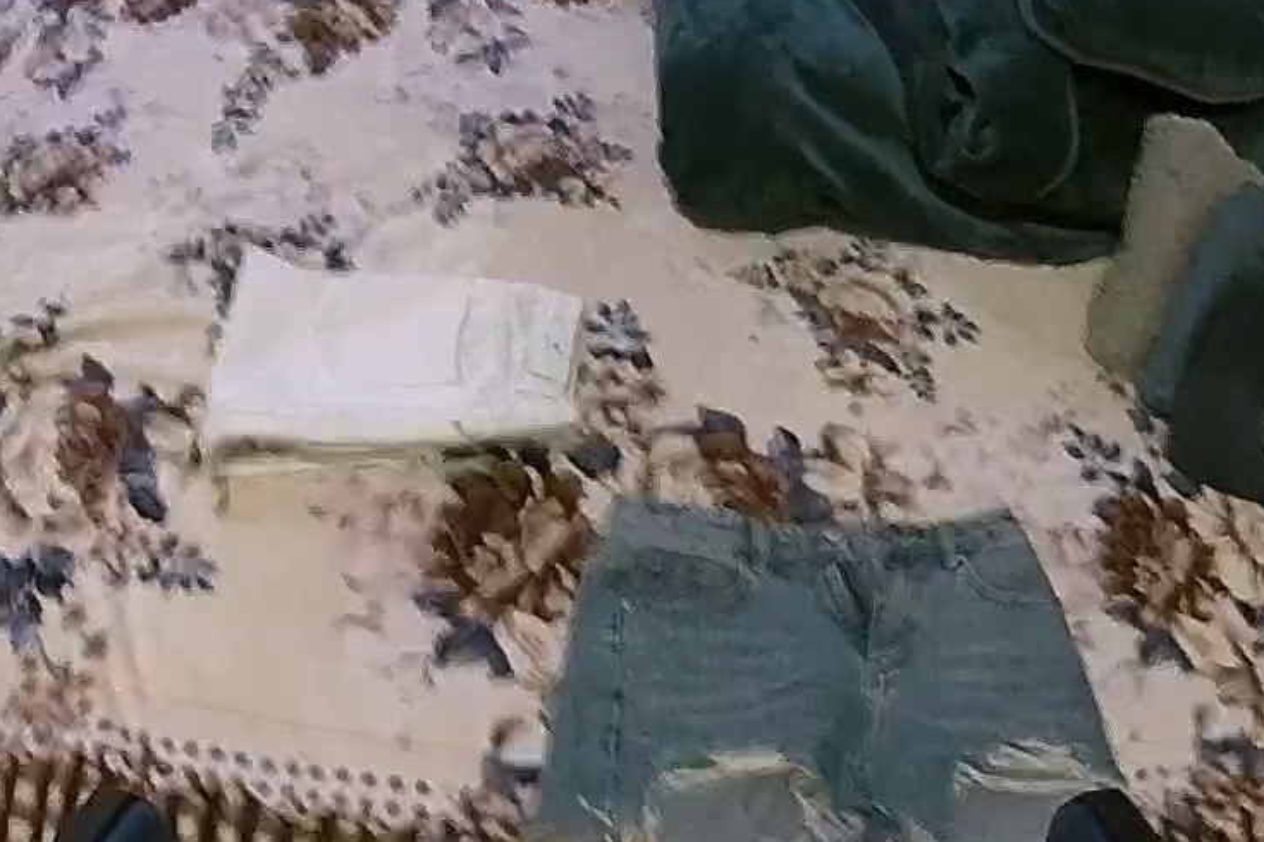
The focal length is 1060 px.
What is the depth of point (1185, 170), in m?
0.95
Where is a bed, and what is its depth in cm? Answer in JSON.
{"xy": [47, 561], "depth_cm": 83.6}
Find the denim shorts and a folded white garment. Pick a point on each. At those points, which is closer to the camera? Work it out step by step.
Denim shorts: at (810, 686), depth ≈ 81.5 cm
Folded white garment: at (401, 361), depth ≈ 96.3 cm
Comparison: 81.5 < 96.3
Closer to the camera: denim shorts
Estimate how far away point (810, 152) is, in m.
1.05
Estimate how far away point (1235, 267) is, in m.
0.93
